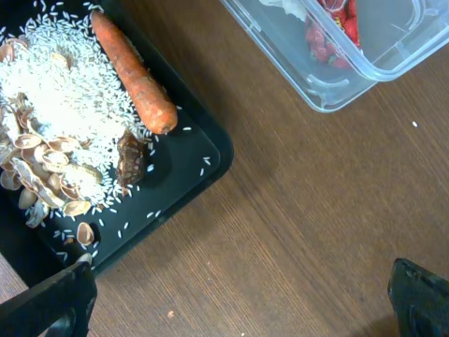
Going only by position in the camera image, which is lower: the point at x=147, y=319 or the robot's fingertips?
the point at x=147, y=319
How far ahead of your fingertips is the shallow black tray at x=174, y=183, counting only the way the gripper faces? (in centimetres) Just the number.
17.1
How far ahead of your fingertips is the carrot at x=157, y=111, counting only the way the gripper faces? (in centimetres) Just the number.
17.5
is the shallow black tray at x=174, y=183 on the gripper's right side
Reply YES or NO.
NO
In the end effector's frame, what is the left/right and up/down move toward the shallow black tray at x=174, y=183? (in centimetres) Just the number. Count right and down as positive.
(-6.3, 6.1)
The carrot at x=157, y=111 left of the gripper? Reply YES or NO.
YES
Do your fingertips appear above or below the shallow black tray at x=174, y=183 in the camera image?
below
